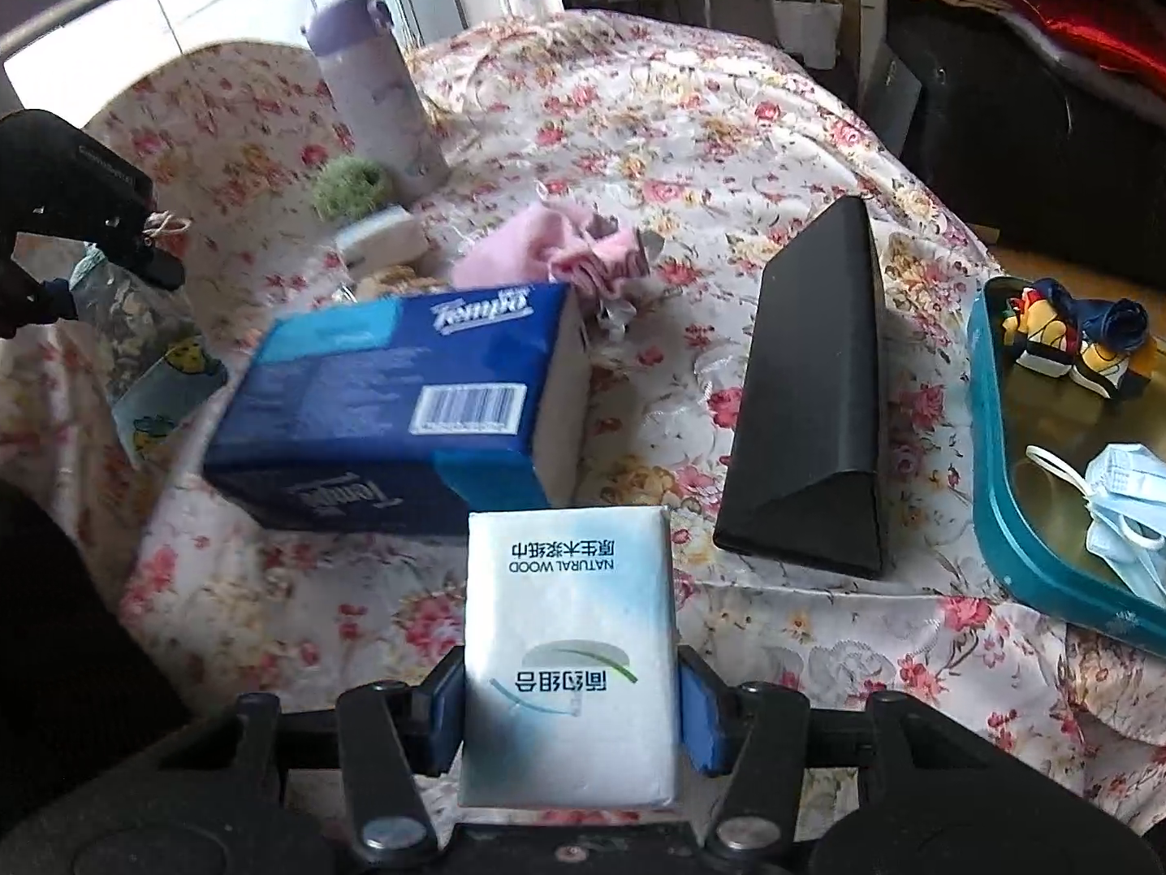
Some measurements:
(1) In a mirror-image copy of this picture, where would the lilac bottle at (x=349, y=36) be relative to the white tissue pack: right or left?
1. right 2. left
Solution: 1
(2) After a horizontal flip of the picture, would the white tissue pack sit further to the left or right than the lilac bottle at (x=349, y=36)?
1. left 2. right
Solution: 1
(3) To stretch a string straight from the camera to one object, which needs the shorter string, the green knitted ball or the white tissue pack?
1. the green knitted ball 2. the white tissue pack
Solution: 2
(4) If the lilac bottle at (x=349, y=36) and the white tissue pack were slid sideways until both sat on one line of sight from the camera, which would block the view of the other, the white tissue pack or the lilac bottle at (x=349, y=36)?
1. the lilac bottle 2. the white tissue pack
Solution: 2
